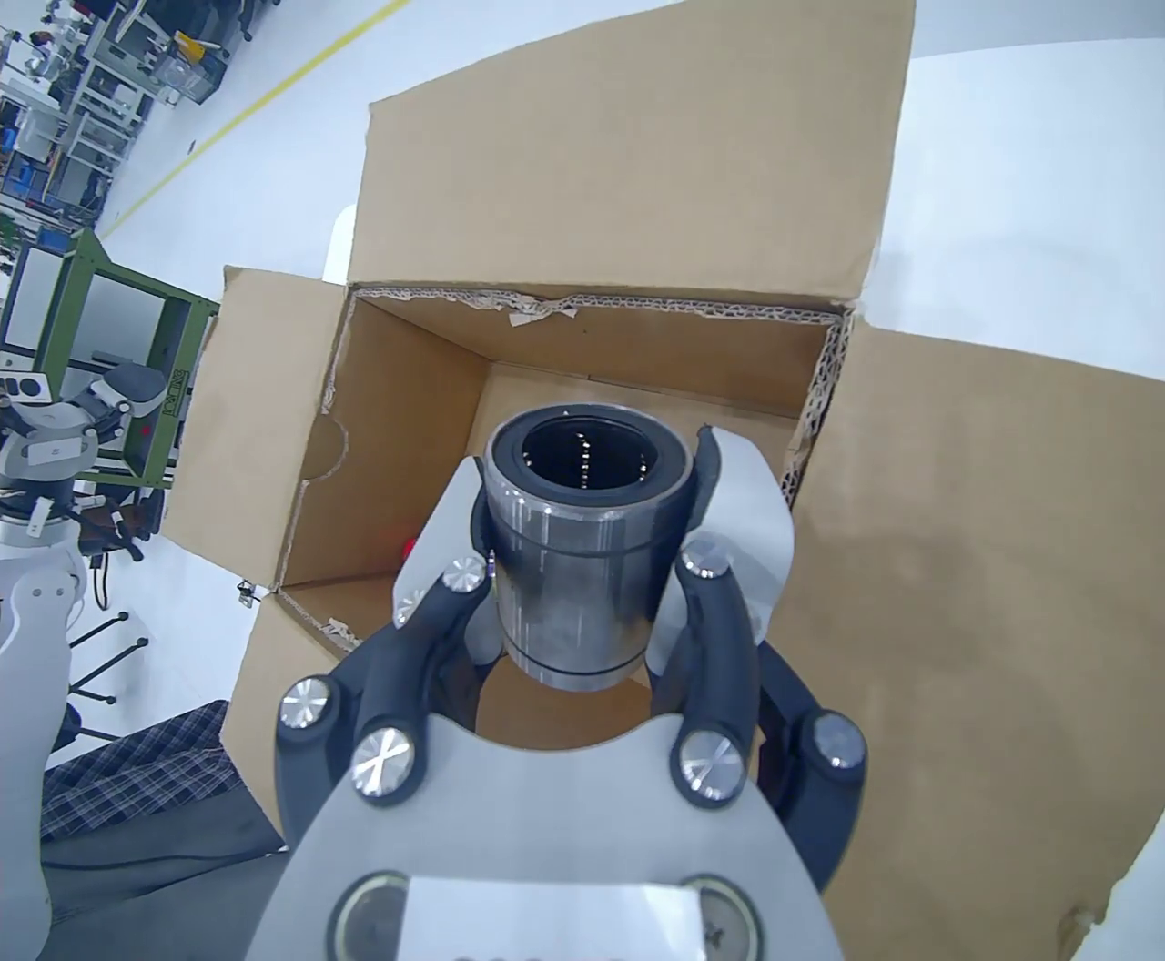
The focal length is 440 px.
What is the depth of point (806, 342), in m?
0.174
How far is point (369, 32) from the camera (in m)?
1.759
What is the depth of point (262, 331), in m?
0.316
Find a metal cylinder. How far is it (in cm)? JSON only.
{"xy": [583, 554], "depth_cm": 9.3}
